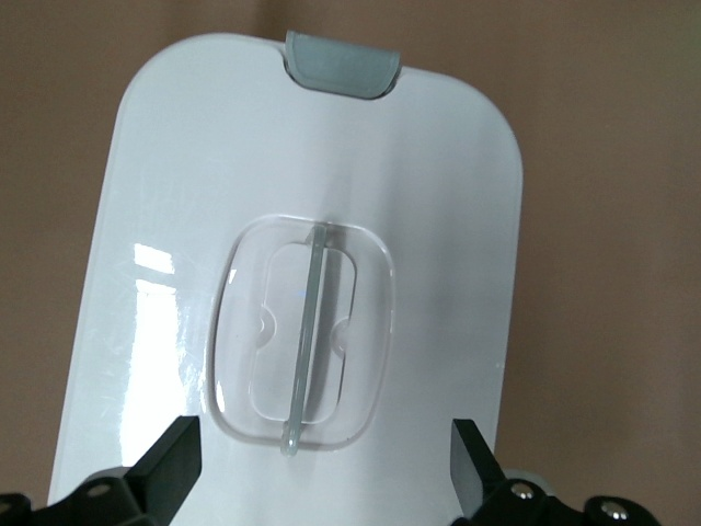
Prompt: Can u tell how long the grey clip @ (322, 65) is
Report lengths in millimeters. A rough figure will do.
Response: I'd guess 64 mm.

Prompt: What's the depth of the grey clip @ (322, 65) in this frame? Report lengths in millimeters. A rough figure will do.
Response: 241 mm or so.

